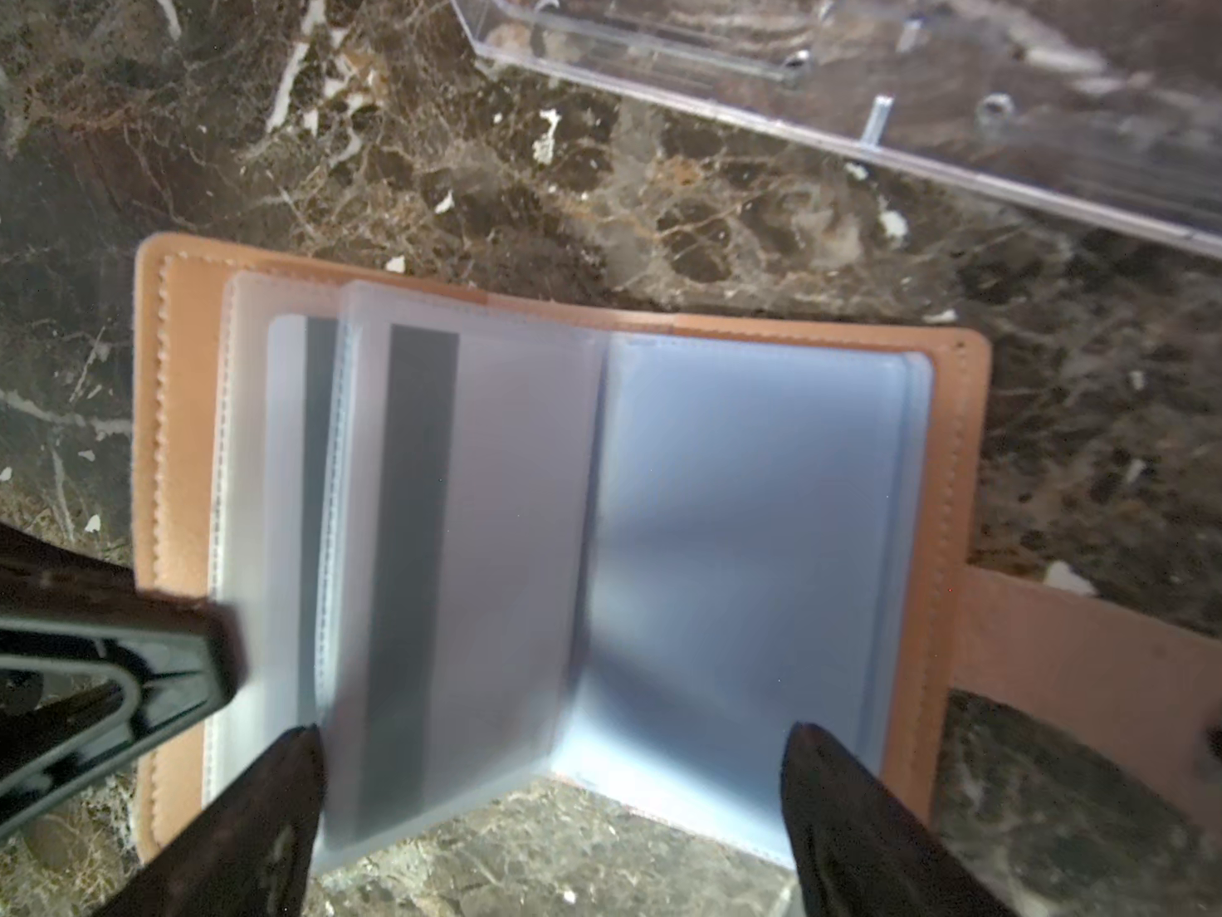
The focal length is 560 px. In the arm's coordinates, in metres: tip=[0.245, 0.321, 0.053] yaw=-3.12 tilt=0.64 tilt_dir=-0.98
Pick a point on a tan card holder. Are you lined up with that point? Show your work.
Tan card holder: pixel (1039, 644)
Where the gripper would land if it went straight down: (600, 683)
Offset right in the picture ~ 0.082 m
Offset up in the picture ~ 0.015 m
Picture right, in the arm's axes = (cos(yaw), sin(yaw)) = (cos(-3.12), sin(-3.12)) = (-1.000, -0.022)
Picture up, in the arm's axes = (-sin(yaw), cos(yaw)) = (0.022, -1.000)
Move = offset right * picture right + offset up * picture up = 0.082 * (-1.000, -0.022) + 0.015 * (0.022, -1.000) = (-0.082, -0.017) m
Goal = tip + move = (0.245, 0.321) + (-0.082, -0.017) = (0.163, 0.304) m
Length of the move = sqrt((-0.082)**2 + (-0.017)**2) = 0.084 m
Lined up (within 0.02 m)? 0.084 >= 0.02, so no
